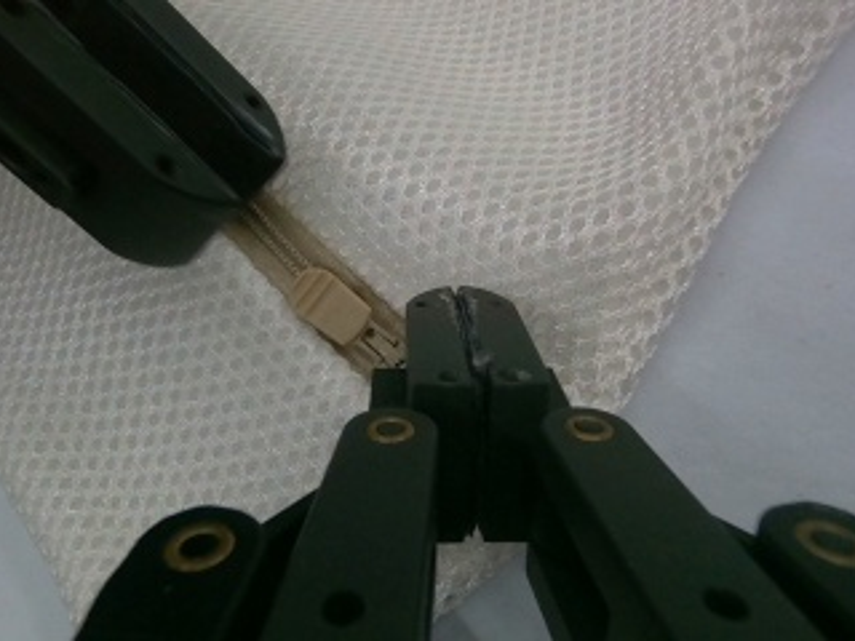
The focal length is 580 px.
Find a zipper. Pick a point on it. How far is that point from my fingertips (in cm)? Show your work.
Where the fingertips would meet: at (467, 354), depth: about 11.2 cm
Zipper: at (337, 303), depth: about 11.2 cm
Forward = object depth - fingertip depth = 11.2 - 11.2 = 0.0 cm
Right of the fingertips: about -2.5 cm
Down from the fingertips: about -1.0 cm
Distance = sqrt(forward^2 + right^2 + down^2) = sqrt(0.0^2 + (-2.5)^2 + (-1.0)^2) = 2.7 cm
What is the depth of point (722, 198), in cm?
11.1
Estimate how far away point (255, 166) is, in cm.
10.1
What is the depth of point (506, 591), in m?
0.09
